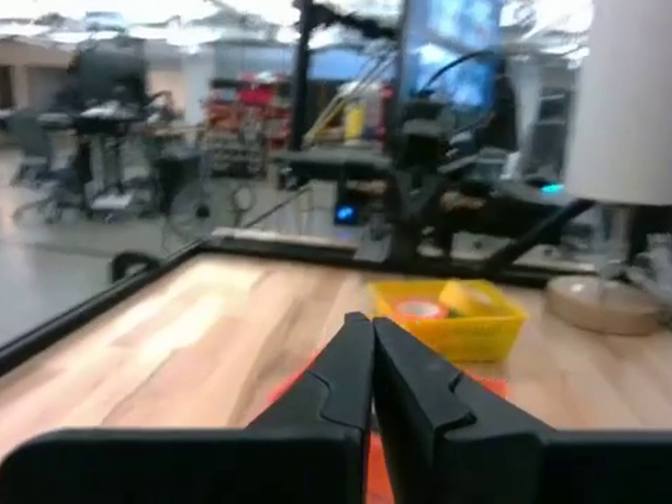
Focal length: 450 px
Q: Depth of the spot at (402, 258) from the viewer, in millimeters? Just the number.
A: 611
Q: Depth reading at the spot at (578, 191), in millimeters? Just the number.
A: 575
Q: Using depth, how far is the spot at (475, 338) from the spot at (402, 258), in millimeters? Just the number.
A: 225
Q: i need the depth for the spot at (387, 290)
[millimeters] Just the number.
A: 467
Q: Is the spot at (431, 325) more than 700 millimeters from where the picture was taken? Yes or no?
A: no
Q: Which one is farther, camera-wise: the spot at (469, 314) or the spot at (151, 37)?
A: spot at (151, 37)
